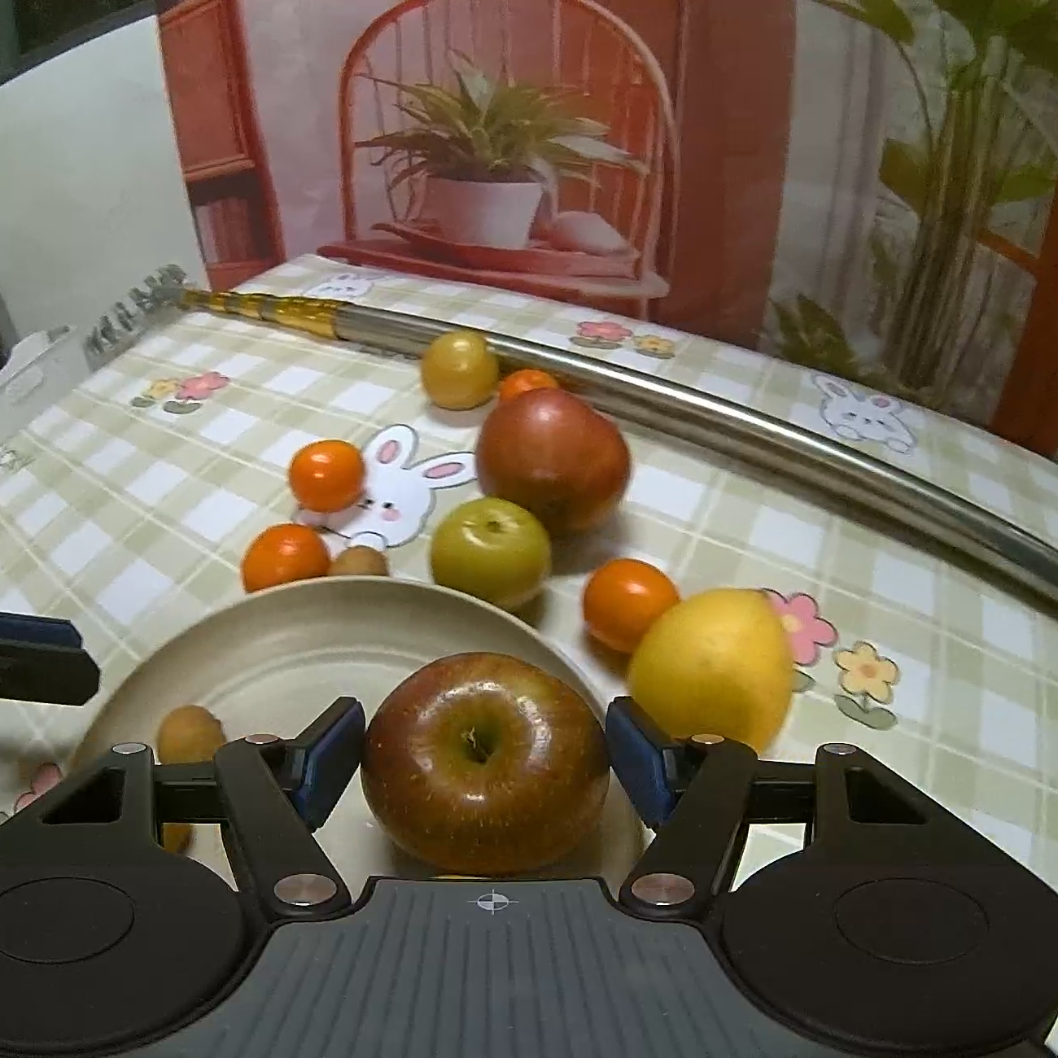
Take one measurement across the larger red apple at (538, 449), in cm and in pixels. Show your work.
Actual size ≈ 6.8 cm
Edges: (487, 417), (620, 501)
Size in the image = √((620 − 487)² + (501 − 417)²) = 157 px
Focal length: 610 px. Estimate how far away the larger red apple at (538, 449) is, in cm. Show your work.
Depth = focal length × actual size / size in the image = 610 × 6.8 / 157 = 26.4 cm
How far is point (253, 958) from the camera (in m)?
0.047
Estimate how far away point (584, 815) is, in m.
0.124
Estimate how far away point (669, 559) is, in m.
0.267
